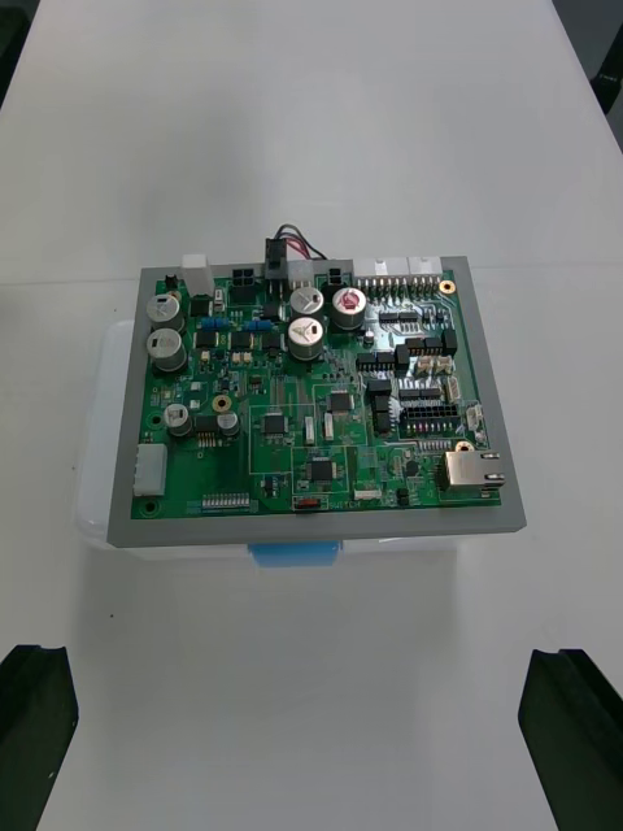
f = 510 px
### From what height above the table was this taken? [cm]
37.0

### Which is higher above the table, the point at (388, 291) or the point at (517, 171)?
point at (388, 291)

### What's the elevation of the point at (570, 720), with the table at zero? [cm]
27.2

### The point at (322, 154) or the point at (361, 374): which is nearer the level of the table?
point at (322, 154)

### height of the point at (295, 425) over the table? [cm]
14.1

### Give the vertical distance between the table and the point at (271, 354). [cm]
14.4

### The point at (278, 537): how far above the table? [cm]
13.9

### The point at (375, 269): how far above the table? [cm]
15.4

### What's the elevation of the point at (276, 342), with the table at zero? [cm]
14.5

